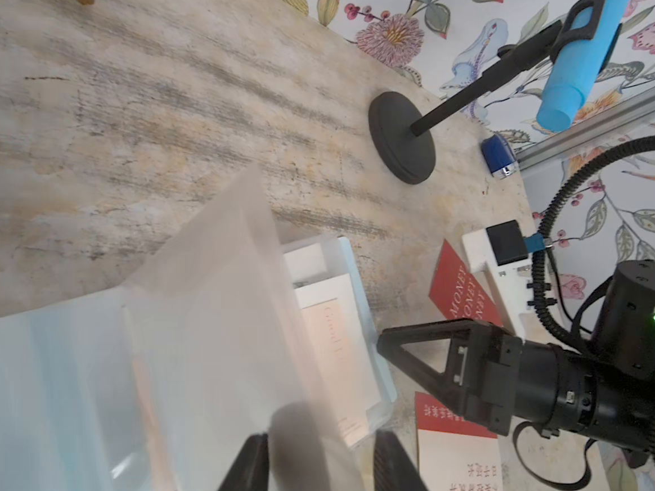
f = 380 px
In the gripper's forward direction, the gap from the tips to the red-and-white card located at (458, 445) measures 7.4 inches.
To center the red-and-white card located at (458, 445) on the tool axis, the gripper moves 5.3 inches to the right and 9.9 inches down.
